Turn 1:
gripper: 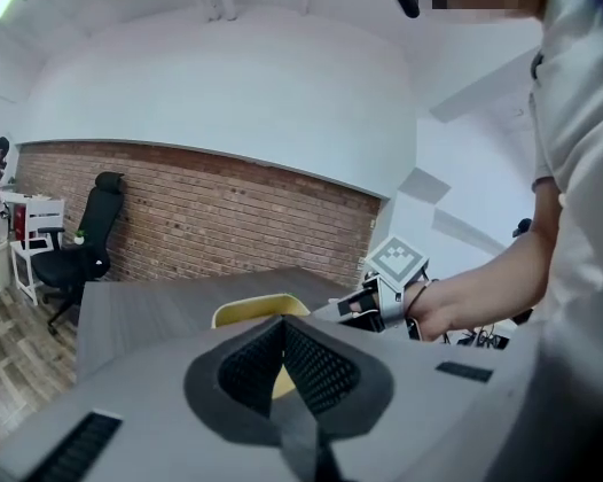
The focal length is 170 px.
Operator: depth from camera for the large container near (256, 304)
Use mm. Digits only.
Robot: 240
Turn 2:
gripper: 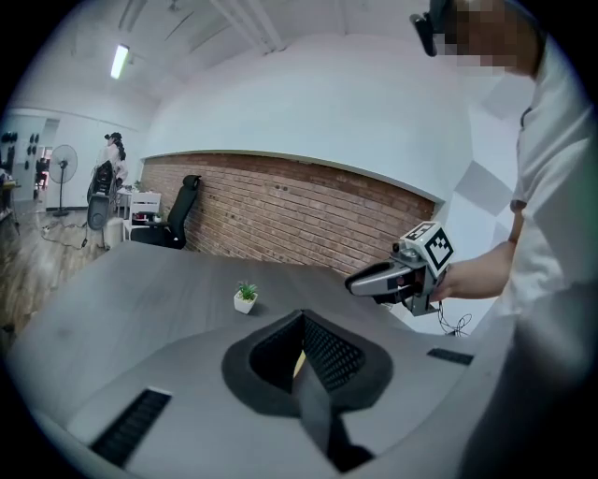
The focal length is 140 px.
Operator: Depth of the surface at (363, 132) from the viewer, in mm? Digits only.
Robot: 706
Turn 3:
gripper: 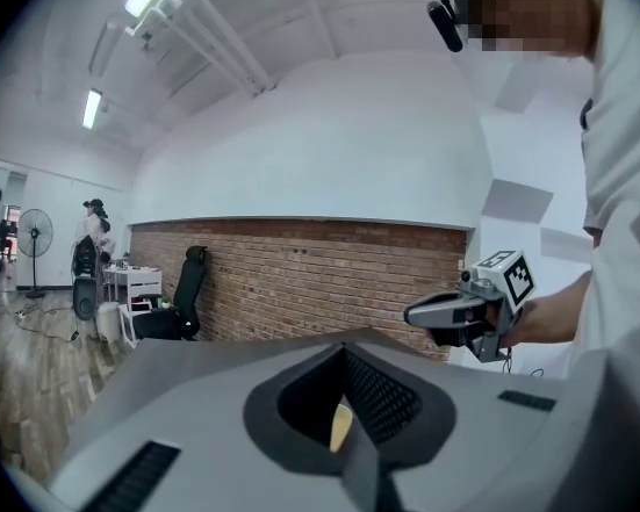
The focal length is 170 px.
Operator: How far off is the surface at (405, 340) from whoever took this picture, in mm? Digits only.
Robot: 965
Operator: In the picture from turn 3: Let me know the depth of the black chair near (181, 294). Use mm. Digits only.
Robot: 1485
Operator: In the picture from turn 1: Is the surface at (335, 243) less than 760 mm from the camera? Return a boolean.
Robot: False
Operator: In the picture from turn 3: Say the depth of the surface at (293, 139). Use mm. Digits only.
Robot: 1189
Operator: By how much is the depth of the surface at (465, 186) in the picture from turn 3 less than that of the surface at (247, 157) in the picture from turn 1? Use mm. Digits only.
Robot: 265
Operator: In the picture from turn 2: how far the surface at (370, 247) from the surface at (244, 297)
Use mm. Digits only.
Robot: 840
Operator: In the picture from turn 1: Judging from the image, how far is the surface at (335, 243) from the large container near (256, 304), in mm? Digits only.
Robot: 1152
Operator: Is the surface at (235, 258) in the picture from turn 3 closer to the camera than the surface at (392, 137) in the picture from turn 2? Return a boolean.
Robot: False
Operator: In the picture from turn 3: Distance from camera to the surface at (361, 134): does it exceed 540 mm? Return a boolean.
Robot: True
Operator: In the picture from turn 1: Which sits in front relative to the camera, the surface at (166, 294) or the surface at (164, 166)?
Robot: surface at (166, 294)
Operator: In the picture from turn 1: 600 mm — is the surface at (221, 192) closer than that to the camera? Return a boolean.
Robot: False
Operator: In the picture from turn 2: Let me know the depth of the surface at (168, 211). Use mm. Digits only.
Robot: 1713
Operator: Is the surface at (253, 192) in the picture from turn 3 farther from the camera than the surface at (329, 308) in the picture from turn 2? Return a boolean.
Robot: True
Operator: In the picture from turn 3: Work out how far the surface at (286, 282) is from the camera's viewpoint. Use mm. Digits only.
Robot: 1300
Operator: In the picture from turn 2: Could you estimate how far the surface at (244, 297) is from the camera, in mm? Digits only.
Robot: 355
